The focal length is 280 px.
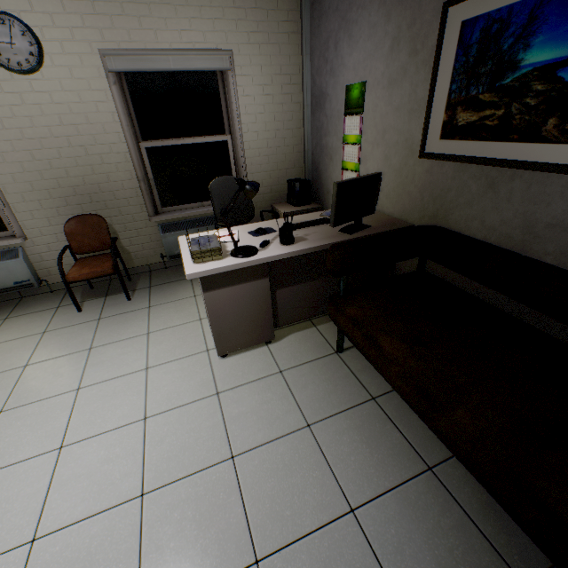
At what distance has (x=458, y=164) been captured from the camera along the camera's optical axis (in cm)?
195

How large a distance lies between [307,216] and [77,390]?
246 centimetres

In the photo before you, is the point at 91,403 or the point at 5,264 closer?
the point at 91,403

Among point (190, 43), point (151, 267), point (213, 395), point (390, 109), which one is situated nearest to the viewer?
point (213, 395)

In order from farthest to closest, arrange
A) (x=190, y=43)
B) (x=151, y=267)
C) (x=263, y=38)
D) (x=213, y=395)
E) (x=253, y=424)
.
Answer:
1. (x=151, y=267)
2. (x=263, y=38)
3. (x=190, y=43)
4. (x=213, y=395)
5. (x=253, y=424)

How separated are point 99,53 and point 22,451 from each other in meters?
3.52

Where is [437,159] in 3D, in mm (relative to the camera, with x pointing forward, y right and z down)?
(2062, 1112, -906)

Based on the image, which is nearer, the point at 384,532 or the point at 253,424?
the point at 384,532

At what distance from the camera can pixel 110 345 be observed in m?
2.64

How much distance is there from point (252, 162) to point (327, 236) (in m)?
2.13

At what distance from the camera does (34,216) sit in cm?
324

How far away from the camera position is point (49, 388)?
7.36 ft

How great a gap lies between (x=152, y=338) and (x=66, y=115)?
2508 millimetres

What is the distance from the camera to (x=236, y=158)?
151 inches

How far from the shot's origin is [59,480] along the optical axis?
1637 millimetres

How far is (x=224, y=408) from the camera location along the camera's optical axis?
6.50ft

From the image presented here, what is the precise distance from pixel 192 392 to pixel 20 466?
1.03 m

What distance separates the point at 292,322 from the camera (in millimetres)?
2543

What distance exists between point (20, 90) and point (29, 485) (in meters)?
3.43

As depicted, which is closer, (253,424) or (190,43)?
(253,424)

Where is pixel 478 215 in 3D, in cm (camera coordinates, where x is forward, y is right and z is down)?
(190, 130, -46)

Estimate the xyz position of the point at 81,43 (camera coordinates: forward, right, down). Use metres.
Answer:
(2.77, -1.98, -2.35)

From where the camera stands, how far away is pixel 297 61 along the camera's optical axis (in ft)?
11.5
